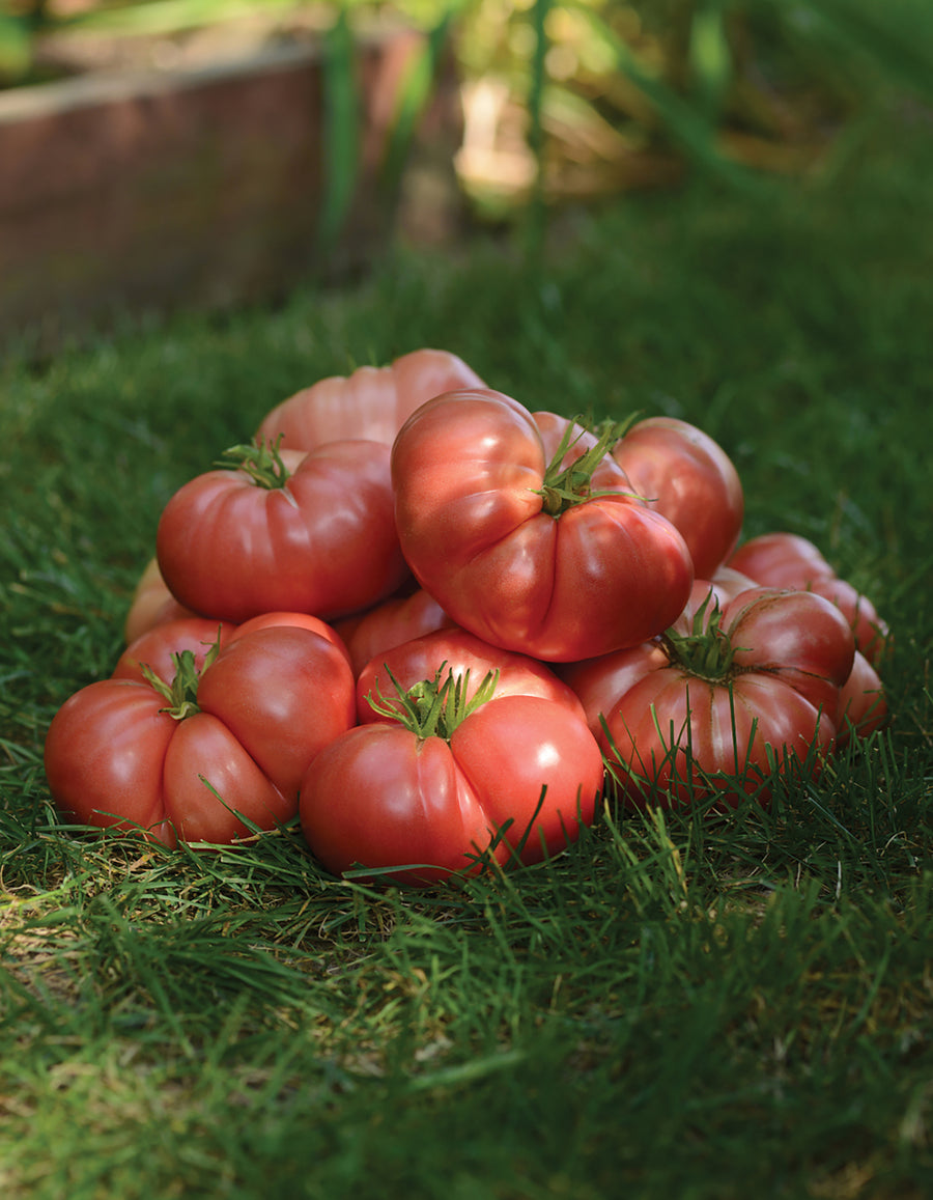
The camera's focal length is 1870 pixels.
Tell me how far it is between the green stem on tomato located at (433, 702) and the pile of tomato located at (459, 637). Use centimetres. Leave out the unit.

4

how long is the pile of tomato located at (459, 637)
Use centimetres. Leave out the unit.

27

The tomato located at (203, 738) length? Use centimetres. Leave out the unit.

10

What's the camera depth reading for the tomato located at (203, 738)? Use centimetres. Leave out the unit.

60

